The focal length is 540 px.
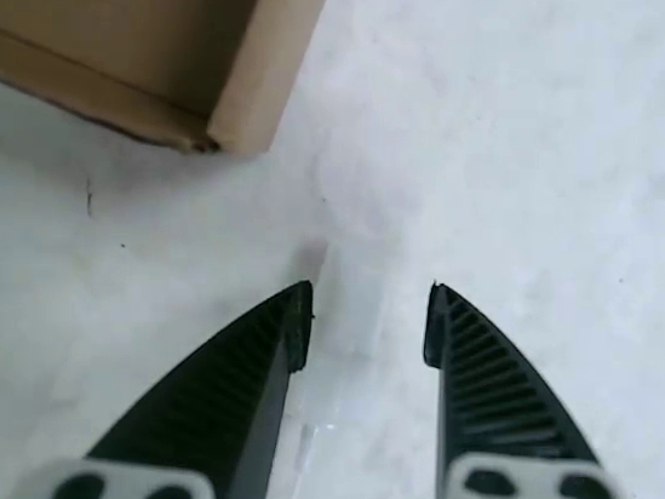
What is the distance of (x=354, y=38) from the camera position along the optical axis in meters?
0.134

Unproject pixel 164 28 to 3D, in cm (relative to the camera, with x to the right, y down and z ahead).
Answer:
(-4.0, -5.3, 13.2)

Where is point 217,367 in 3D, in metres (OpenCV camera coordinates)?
(-0.021, 0.022, 0.103)

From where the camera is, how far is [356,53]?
0.441 feet

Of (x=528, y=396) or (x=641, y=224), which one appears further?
(x=641, y=224)

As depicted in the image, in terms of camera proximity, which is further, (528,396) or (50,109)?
(50,109)

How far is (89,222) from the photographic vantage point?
0.462 ft

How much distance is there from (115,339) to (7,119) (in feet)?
0.199

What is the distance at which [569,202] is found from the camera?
138 millimetres

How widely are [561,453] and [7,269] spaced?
0.134 meters

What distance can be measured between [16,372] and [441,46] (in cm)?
13.7

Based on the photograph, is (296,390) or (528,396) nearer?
(528,396)

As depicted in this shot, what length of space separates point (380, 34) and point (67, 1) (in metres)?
0.075

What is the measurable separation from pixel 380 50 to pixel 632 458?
13.0 cm

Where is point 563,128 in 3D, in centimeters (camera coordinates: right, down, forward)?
(5.8, -3.0, 13.6)

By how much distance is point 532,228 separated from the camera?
0.139 metres

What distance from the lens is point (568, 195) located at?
13.8 centimetres

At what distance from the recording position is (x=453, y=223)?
139 mm

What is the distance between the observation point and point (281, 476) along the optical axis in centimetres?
15.1

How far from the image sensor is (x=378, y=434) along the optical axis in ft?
0.489
